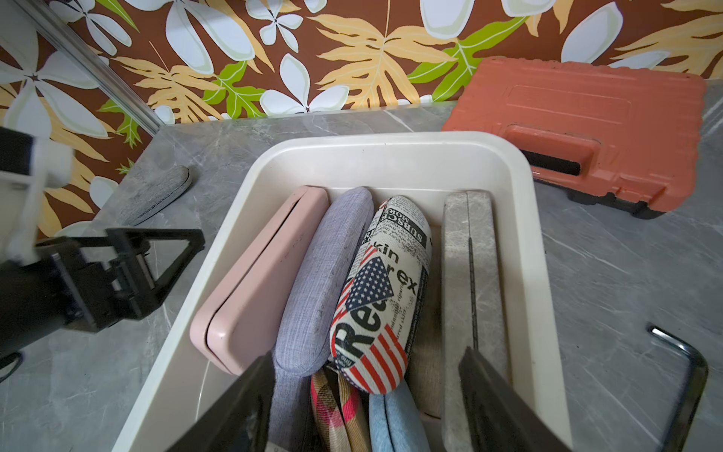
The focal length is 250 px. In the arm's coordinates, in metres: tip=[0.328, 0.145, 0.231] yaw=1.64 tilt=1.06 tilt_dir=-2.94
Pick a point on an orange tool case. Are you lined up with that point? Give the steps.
Orange tool case: at (603, 126)
Spot straight below the gripper: (389, 383)
Gap right in the image ~ 0.264 m
Gap up in the image ~ 0.253 m
Image right, in the arm's axes = (cos(yaw), sin(yaw)) = (cos(1.64), sin(1.64)) = (-0.069, 0.998)
Image up, in the arm's axes = (-sin(yaw), cos(yaw)) = (-0.998, -0.069)
Move = gap right * image right + gap up * image up = 0.264 * (-0.069, 0.998) + 0.253 * (-0.998, -0.069) = (-0.271, 0.246) m
Target = tip + move = (0.328, 0.145) + (-0.271, 0.246) = (0.057, 0.391) m
Length of the move = sqrt((-0.271)**2 + 0.246**2) = 0.366 m
Lined up (within 0.02 m)? 0.366 >= 0.02, so no
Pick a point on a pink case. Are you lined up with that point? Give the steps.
Pink case: at (237, 321)
Spot straight below the gripper: (389, 383)
Gap right in the image ~ -0.093 m
Gap up in the image ~ 0.031 m
Image right, in the arm's axes = (cos(yaw), sin(yaw)) = (cos(1.64), sin(1.64)) = (-0.069, 0.998)
Image up, in the arm's axes = (-sin(yaw), cos(yaw)) = (-0.998, -0.069)
Move = gap right * image right + gap up * image up = -0.093 * (-0.069, 0.998) + 0.031 * (-0.998, -0.069) = (-0.025, -0.095) m
Target = tip + move = (0.328, 0.145) + (-0.025, -0.095) = (0.303, 0.050) m
Length of the move = sqrt((-0.025)**2 + (-0.095)**2) = 0.098 m
Lined up (within 0.02 m)? 0.098 >= 0.02, so no
